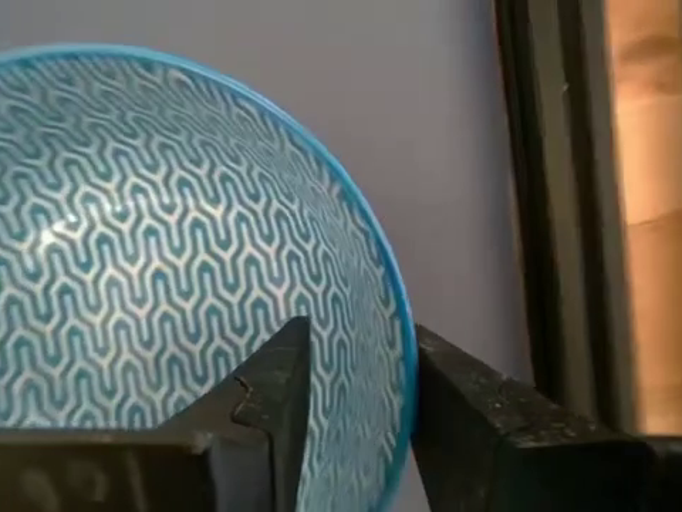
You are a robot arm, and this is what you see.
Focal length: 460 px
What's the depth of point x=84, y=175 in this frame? 10.2 centimeters
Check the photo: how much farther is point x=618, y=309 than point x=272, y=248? 5.7 centimeters
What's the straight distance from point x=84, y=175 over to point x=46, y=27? 8.4 centimeters
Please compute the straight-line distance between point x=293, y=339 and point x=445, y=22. 12.2 centimeters
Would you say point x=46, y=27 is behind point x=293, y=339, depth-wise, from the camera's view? yes
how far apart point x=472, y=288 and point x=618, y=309 5.1 centimeters
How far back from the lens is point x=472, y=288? 16.2 centimeters
